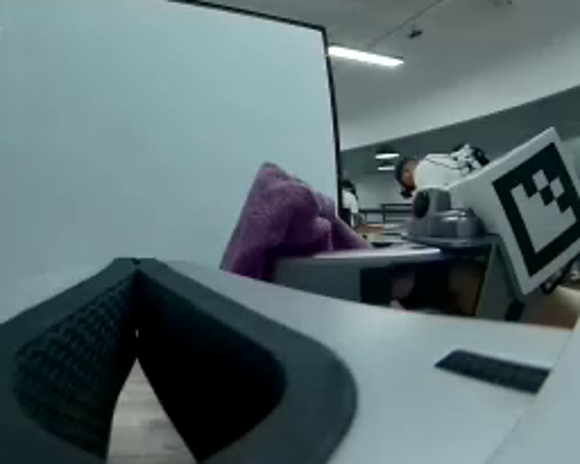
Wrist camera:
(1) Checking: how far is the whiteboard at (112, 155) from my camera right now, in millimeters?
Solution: 705 millimeters
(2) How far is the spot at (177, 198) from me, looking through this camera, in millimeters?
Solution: 809 millimeters
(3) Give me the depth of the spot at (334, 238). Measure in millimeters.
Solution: 233 millimeters
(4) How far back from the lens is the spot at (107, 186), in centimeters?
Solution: 70.8 centimeters
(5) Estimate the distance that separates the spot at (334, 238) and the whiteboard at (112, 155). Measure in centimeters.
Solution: 65.4 centimeters
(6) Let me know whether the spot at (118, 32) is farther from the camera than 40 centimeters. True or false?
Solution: true
